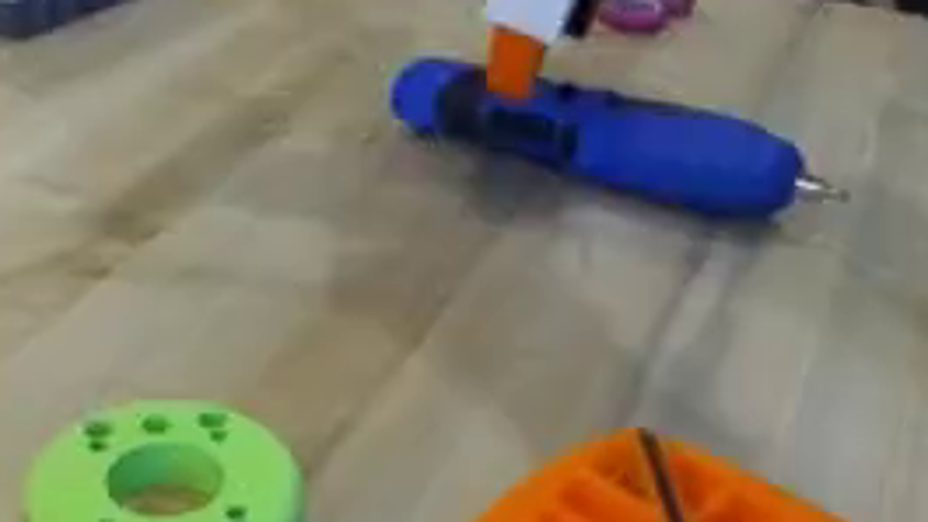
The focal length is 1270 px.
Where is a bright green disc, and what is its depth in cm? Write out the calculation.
Location: (162, 485)
Opposite edges: (26, 507), (299, 507)
Size in the image = 299 − 26 = 273 px
Actual size ≈ 8.7 cm
Distance = focal length × actual size ÷ size in the image = 1270 × 8.7 ÷ 273 = 40.5 cm
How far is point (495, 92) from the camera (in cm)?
62.2
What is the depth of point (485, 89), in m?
0.644
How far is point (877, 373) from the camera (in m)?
0.525
